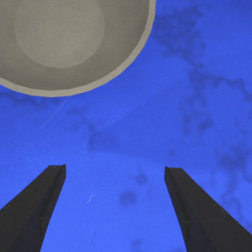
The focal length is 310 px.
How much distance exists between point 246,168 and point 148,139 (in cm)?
5.6

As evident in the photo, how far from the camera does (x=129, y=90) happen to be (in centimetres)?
17.0

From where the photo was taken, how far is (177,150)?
0.167 metres

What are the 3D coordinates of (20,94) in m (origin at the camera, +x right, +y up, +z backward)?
(-0.058, 0.017, -0.163)

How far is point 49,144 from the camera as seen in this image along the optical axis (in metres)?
0.160

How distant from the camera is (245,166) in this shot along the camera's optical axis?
0.556 ft

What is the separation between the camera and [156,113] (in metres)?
0.169

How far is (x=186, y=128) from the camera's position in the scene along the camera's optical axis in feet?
0.557

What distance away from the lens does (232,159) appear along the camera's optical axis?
16.9 centimetres

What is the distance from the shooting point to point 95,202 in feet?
0.518

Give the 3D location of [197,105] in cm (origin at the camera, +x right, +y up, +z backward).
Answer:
(3.9, 1.1, -17.2)

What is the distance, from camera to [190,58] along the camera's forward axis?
0.177 meters

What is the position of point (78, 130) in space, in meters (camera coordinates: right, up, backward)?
(-0.025, -0.002, -0.163)
